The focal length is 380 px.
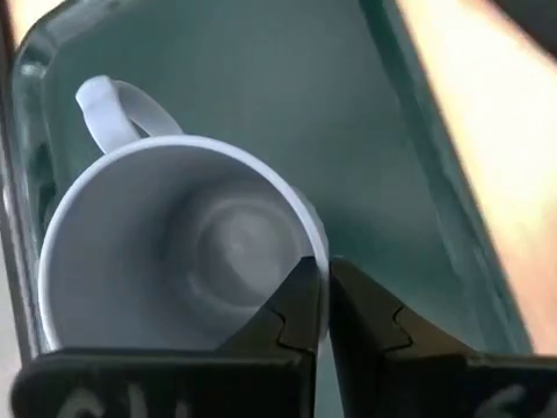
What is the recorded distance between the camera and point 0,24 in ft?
1.296

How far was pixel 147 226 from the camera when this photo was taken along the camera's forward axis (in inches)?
5.29

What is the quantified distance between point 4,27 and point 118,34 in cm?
16.1

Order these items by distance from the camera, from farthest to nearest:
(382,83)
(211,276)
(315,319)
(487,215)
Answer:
(382,83)
(487,215)
(211,276)
(315,319)

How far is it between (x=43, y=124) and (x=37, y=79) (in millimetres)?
48

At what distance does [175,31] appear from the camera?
321mm

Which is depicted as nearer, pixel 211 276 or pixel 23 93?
pixel 211 276

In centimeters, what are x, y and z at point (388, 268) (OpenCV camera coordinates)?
(7.3, 4.0, 25.1)

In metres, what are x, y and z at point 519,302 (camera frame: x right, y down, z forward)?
(0.144, 0.056, 0.224)

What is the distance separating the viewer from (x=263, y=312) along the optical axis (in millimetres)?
72

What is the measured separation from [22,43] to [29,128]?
0.267ft

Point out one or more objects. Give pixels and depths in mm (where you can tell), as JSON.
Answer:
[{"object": "handle", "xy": [118, 105]}, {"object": "pale grey mug", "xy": [188, 232], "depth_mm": 153}]

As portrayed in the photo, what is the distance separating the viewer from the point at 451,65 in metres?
0.250

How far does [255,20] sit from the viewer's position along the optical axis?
0.297 meters

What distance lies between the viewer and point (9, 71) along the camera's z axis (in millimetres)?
367

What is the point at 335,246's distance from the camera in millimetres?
264

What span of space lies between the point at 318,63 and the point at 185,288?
199 millimetres

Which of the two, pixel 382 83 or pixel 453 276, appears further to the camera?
pixel 382 83
